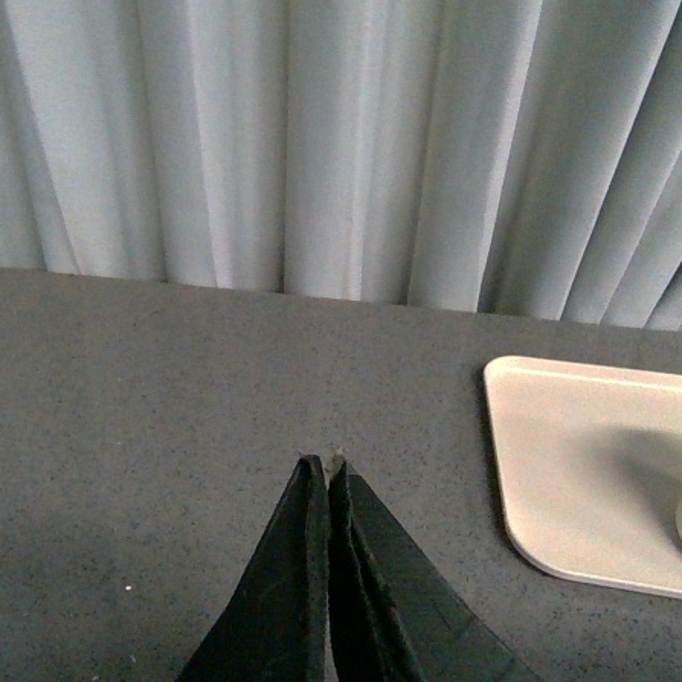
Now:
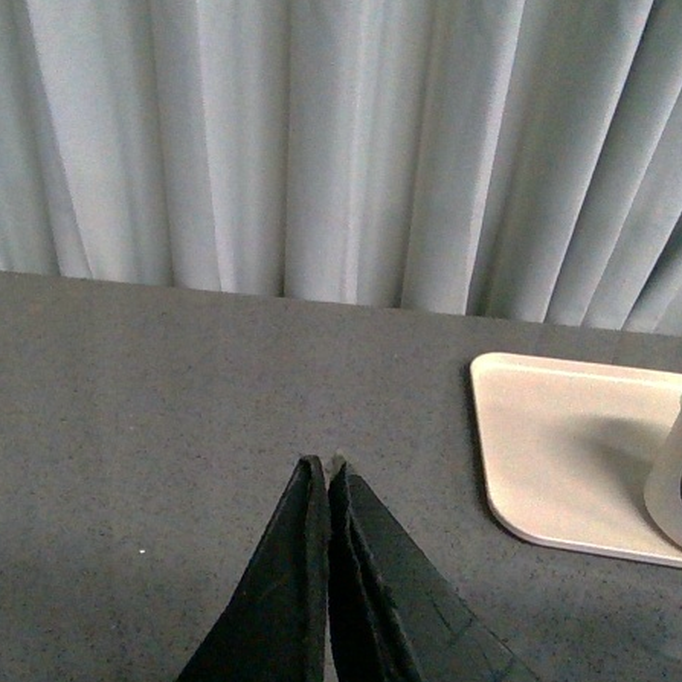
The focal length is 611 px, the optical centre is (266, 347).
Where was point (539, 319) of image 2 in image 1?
[556, 317]
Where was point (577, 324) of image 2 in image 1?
[596, 321]
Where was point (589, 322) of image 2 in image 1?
[609, 320]
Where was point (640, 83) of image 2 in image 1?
[673, 62]
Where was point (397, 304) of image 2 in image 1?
[403, 300]
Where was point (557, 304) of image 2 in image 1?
[575, 300]
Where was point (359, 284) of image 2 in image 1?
[363, 279]
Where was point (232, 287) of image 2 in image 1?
[229, 283]
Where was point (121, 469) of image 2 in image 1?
[107, 490]
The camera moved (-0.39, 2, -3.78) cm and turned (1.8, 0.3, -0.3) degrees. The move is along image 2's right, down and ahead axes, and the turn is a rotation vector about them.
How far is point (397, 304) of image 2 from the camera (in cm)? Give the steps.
In image 1: (403, 300)
Lens distortion: small
Corrected for the turn = (403, 300) rotated by (-1.8, -0.3, 0.3) degrees = (400, 320)
Disparity in y = 320 - 304 = 16 px
Pixels from centre = 320 - 347 = -27 px
Depth = (focal length · move down - pixels from centre · move ahead) / disparity = (611 · 2 - (-27) · (-3.78)) / 16 = (1222 - 102.06) / 16 = 1119.94 / 16 = 70.0 cm
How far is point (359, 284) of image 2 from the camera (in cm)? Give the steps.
In image 1: (363, 279)
Lens distortion: small
Corrected for the turn = (363, 279) rotated by (-1.8, -0.3, 0.3) degrees = (360, 299)
Disparity in y = 299 - 284 = 15 px
Pixels from centre = 299 - 347 = -48 px
Depth = (focal length · move down - pixels from centre · move ahead) / disparity = (611 · 2 - (-48) · (-3.78)) / 15 = (1222 - 181.44) / 15 = 1040.56 / 15 = 69.4 cm
